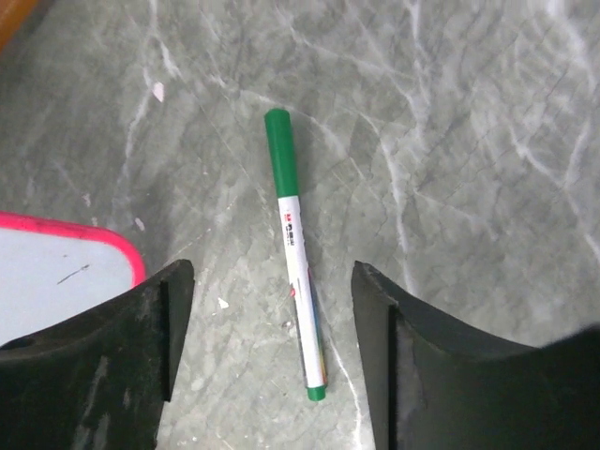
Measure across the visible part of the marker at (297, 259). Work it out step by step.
True size: about 14.4 cm
Edges: (276, 109), (317, 401)
Apparent size = sqrt((317 - 276)^2 + (401 - 109)^2) = 295 px
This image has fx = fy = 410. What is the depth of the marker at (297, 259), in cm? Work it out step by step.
Distance = focal length * true size / apparent size = 410 * 14.4 / 295 = 20.0 cm
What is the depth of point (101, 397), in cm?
9.5
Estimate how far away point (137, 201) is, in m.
0.233
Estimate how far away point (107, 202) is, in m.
0.239
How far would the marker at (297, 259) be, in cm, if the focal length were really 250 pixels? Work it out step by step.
Distance = focal length * true size / apparent size = 250 * 14.4 / 295 = 12.2 cm
